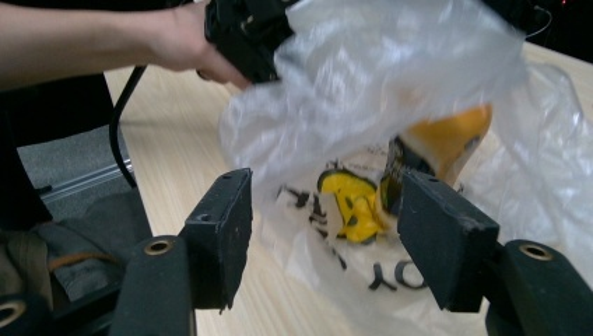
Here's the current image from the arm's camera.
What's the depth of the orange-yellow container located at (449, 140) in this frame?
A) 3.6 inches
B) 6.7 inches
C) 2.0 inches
B
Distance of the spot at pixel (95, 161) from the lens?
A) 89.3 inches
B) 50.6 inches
B
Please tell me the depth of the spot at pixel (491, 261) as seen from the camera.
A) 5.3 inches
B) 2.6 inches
B
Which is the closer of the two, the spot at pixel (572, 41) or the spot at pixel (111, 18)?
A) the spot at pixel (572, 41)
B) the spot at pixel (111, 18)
B
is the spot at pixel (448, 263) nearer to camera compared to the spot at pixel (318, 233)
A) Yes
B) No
A
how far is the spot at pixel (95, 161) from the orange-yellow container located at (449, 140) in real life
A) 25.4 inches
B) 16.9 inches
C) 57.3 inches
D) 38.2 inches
C
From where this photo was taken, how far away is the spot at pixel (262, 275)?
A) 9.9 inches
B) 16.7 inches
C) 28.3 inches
A
